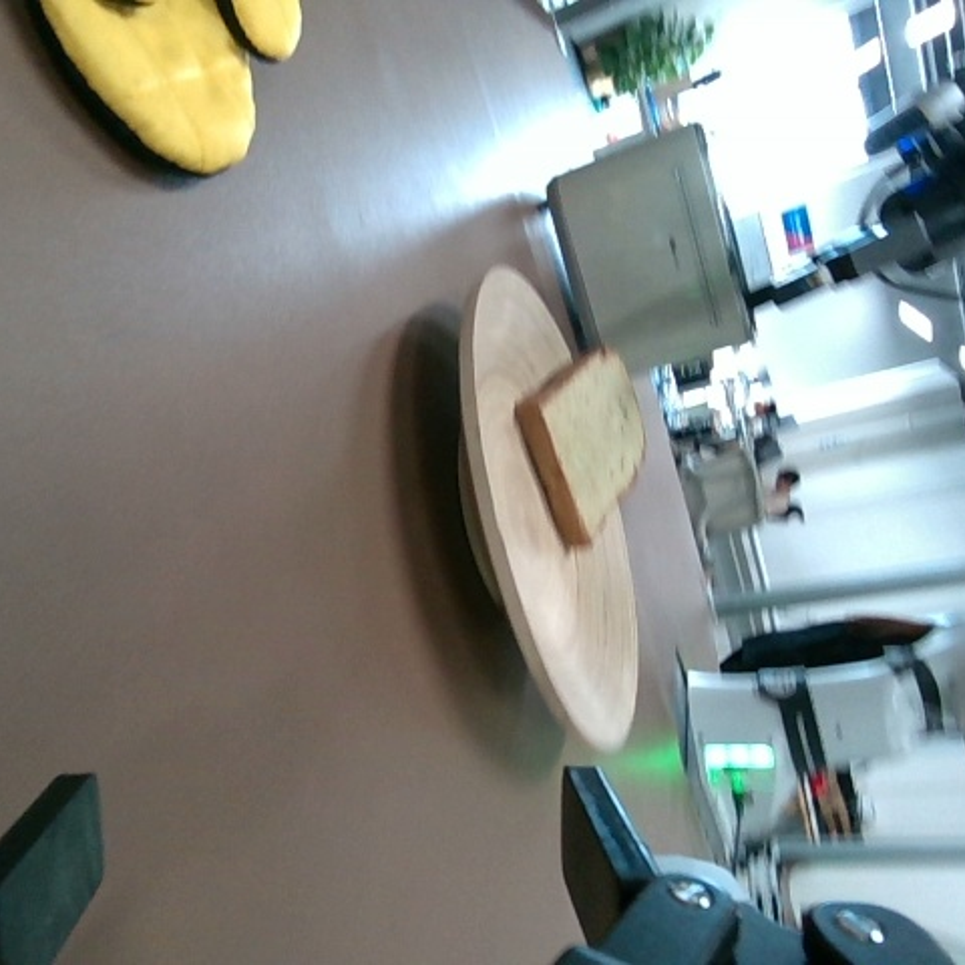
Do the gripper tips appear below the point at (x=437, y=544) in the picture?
Yes
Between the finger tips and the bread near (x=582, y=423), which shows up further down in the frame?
The finger tips
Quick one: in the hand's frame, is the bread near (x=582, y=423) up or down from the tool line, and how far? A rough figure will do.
Up 8 centimeters
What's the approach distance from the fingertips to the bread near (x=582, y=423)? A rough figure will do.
40 centimeters
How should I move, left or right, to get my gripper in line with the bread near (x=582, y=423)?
Right
